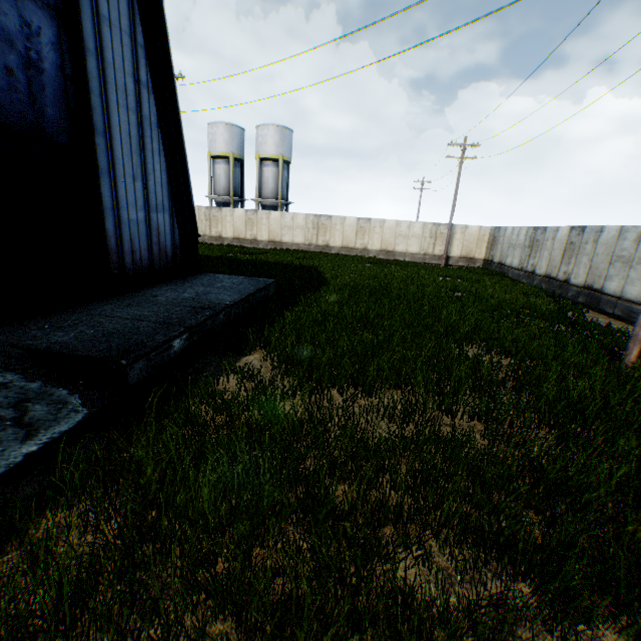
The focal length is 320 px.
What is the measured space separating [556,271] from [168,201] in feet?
64.7

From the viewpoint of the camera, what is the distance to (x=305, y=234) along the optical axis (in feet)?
102

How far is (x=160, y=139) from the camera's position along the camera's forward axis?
10.3 m

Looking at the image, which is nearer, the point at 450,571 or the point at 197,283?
the point at 450,571

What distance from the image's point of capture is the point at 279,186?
118 ft

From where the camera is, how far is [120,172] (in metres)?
8.84

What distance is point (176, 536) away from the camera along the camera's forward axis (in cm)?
267

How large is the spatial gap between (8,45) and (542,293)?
799 inches

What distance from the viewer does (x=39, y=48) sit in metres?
6.44

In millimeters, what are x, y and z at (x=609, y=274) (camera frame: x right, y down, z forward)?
(12622, -1991, 14000)

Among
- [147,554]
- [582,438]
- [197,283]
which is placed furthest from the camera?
[197,283]

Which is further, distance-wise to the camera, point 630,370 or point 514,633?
point 630,370

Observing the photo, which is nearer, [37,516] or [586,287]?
[37,516]

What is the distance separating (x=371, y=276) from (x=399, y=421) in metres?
13.7

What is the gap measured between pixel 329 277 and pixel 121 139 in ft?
30.9

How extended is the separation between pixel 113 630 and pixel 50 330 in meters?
5.81

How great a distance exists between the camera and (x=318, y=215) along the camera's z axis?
100 ft

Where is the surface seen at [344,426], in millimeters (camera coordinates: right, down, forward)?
(321, 1441, 4371)

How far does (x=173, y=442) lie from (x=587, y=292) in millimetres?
18529

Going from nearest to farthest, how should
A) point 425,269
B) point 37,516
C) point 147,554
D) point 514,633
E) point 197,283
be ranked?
point 514,633 < point 147,554 < point 37,516 < point 197,283 < point 425,269

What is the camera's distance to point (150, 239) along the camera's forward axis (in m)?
10.4

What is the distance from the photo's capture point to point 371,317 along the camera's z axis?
9.84m

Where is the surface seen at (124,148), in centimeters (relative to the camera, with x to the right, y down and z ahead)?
(-543, -476, 888)
